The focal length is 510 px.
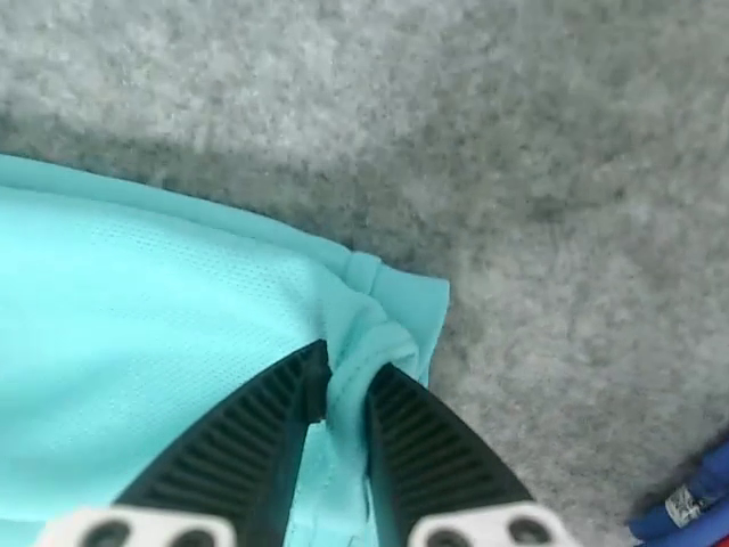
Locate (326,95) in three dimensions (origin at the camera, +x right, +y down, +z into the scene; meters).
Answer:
(-0.012, -0.044, 0.126)

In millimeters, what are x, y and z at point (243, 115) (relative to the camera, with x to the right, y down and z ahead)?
(-33, -40, 129)

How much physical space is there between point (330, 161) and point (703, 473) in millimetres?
159

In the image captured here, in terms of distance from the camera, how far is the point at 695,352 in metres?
0.156

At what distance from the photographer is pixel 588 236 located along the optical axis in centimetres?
14.0

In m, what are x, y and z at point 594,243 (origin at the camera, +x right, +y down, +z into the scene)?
(0.060, -0.008, 0.141)

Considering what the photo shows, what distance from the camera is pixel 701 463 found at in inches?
6.91

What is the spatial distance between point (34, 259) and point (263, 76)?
0.232 feet

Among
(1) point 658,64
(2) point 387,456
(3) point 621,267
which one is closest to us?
(2) point 387,456

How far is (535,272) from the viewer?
0.477ft

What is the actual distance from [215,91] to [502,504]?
11.0 cm

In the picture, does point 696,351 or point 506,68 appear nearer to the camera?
point 506,68

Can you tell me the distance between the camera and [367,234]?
0.465ft

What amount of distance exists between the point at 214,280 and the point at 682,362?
0.459ft

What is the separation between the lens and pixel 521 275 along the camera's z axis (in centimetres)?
14.6

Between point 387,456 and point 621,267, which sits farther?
point 621,267

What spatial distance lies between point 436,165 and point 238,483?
0.288 ft

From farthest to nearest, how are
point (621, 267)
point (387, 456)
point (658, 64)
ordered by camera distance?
point (621, 267) → point (658, 64) → point (387, 456)

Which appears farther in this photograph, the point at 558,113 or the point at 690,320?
the point at 690,320

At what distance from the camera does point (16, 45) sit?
0.122 metres

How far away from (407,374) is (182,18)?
10.0 centimetres

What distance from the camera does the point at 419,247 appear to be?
143 mm

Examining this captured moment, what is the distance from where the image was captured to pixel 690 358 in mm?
157
